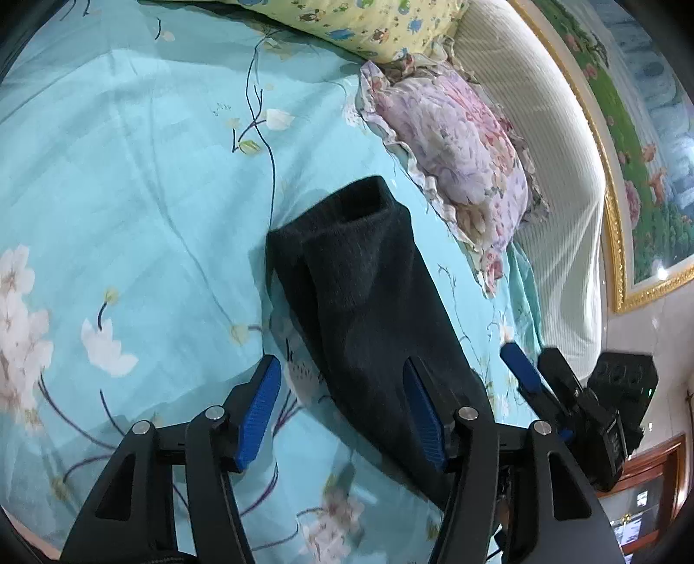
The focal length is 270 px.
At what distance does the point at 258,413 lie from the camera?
85mm

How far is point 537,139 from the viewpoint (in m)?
0.372

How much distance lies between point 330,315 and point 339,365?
2.7 cm

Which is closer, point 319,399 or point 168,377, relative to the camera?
point 168,377

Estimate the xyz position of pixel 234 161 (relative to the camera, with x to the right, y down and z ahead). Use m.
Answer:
(-0.063, -0.078, 0.138)

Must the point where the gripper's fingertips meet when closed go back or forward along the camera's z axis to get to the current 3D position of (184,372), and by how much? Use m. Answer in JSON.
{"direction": "back", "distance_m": 0.035}

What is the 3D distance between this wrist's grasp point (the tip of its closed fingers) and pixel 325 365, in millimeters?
22

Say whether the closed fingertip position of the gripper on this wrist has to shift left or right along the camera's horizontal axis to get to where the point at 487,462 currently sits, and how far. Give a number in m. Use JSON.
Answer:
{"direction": "right", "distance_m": 0.039}

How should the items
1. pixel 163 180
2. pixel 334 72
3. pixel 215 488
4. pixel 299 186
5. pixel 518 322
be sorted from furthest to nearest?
1. pixel 518 322
2. pixel 334 72
3. pixel 299 186
4. pixel 163 180
5. pixel 215 488

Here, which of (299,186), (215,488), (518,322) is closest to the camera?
(215,488)

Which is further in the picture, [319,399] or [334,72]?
[334,72]

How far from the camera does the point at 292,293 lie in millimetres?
139

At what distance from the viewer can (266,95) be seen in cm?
17.0

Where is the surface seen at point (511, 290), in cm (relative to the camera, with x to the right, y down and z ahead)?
(42.3, -0.4, 56.6)

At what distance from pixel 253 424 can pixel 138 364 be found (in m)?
0.054

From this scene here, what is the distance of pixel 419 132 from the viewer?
0.327m

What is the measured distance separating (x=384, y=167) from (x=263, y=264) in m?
0.218

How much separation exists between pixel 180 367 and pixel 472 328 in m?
0.380

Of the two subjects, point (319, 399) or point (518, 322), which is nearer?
point (319, 399)

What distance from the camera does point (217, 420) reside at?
7.0 cm

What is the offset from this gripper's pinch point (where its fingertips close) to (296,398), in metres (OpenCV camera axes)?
(-0.024, 0.023, 0.005)

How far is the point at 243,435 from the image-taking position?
6.9 cm

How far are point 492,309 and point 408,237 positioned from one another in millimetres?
406

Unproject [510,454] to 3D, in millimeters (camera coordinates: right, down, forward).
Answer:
(54, 51, 60)

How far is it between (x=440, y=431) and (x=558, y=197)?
63.6cm

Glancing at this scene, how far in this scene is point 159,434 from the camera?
0.064 metres

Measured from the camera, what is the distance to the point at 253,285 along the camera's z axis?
0.129 meters
